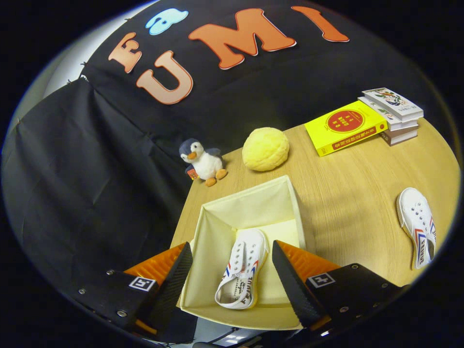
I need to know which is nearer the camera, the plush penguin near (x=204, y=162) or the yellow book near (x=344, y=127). the yellow book
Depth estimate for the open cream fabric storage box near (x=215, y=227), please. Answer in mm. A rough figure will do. 329 millimeters
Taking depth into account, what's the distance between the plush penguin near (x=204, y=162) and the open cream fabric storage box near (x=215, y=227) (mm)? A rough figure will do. 364 millimeters
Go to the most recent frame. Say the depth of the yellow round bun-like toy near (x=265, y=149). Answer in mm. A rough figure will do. 474 millimeters
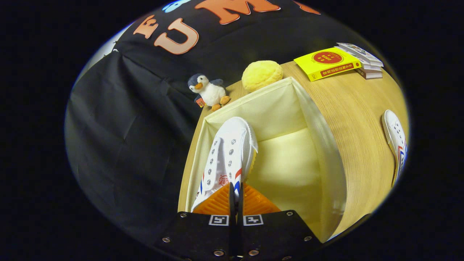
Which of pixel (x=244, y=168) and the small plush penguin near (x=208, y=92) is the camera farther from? the small plush penguin near (x=208, y=92)
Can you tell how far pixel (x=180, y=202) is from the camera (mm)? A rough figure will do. 372 millimeters
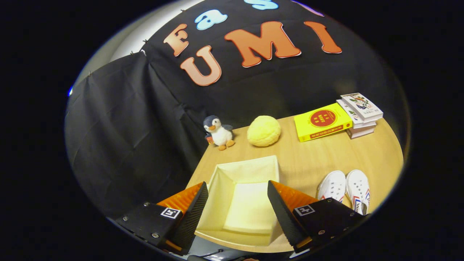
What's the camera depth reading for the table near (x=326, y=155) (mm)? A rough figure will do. 357 millimeters
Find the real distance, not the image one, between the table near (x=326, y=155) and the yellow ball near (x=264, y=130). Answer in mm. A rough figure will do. 297 millimeters
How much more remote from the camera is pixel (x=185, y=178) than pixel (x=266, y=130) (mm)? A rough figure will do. 404 millimeters
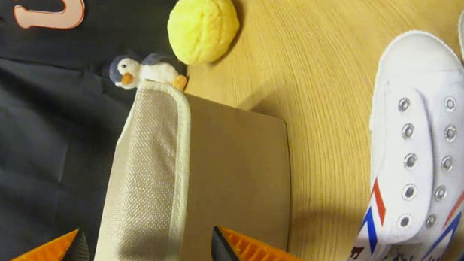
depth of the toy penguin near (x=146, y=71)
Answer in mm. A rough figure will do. 606 millimeters
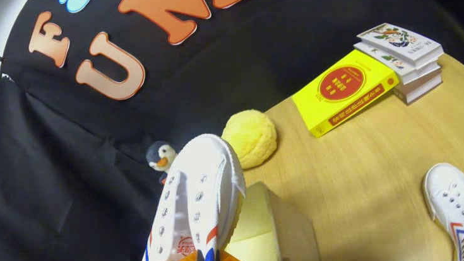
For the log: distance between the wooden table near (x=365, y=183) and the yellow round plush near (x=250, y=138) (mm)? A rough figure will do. 287 millimeters
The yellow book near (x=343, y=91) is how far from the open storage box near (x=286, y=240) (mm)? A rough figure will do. 404 millimeters
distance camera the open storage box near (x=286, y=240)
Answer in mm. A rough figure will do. 209 millimeters
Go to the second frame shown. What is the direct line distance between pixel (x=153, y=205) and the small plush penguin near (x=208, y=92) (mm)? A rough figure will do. 892 millimeters
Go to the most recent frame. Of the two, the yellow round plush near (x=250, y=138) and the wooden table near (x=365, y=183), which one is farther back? the yellow round plush
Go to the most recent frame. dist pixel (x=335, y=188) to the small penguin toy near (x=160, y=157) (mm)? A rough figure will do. 494 millimeters
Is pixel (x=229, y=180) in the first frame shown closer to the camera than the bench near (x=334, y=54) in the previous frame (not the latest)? no
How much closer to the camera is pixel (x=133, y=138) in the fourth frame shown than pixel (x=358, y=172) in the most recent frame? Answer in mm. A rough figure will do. 155 millimeters
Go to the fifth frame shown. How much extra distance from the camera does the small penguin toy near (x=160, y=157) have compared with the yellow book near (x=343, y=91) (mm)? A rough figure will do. 163 millimeters
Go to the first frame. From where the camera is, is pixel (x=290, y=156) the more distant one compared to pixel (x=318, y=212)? yes
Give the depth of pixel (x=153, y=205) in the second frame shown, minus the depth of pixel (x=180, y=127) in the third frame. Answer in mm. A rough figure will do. -423 millimeters
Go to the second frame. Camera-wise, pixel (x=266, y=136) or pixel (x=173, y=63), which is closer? pixel (x=266, y=136)
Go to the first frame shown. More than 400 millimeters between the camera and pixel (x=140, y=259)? yes
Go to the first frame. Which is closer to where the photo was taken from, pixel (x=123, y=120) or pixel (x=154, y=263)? pixel (x=154, y=263)
